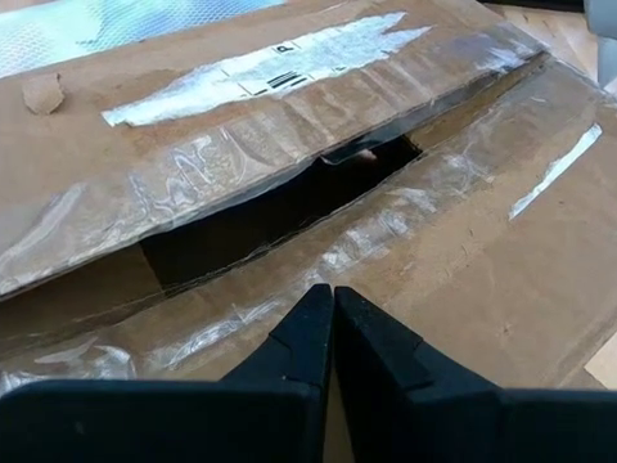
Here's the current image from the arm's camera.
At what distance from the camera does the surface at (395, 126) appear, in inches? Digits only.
5.4

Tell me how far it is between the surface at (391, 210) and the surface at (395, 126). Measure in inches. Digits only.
1.2

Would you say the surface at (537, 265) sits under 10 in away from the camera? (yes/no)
Yes.

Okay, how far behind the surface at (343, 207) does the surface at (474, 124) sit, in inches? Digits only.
0.9

